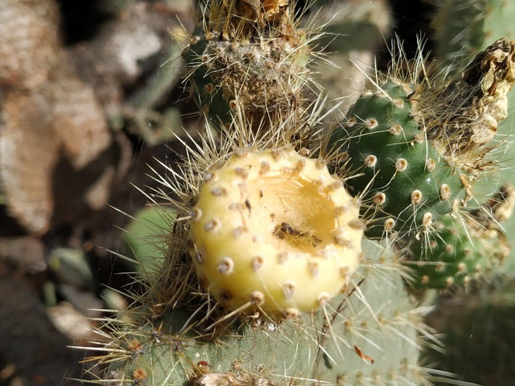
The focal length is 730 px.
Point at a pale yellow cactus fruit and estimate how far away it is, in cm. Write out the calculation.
Pixel: (274, 233)
Edge pixels: (193, 208), (359, 259)
Span in pixels = √((359 − 193)² + (259 − 208)²) = 174 px
True span ≈ 3.1 cm
Distance from the camera = focal length × true span / span in pixels = 730 × 3.1 / 174 = 13.0 cm
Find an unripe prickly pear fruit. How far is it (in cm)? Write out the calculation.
Pixel: (425, 139)
Edge pixels: (368, 236), (513, 40)
Span in pixels = √((513 − 368)² + (236 − 40)²) = 244 px
True span ≈ 5.2 cm
Distance from the camera = focal length × true span / span in pixels = 730 × 5.2 / 244 = 15.6 cm
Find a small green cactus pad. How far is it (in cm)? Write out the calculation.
Pixel: (282, 345)
Edge pixels: (101, 359), (421, 326)
Span in pixels = √((421 − 101)² + (359 − 326)²) = 322 px
True span ≈ 6.9 cm
Distance from the camera = focal length × true span / span in pixels = 730 × 6.9 / 322 = 15.6 cm
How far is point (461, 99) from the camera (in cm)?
15.3
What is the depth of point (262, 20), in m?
0.156
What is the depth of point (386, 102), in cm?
15.8
